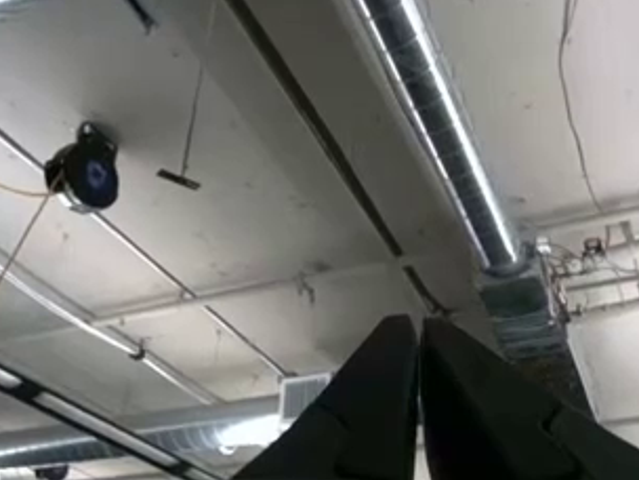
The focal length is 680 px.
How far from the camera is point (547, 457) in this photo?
0.06m

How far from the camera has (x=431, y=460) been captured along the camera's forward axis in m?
0.09

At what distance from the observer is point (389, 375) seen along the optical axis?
0.272ft

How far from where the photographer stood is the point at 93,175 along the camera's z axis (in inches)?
93.47

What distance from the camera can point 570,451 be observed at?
0.208 ft
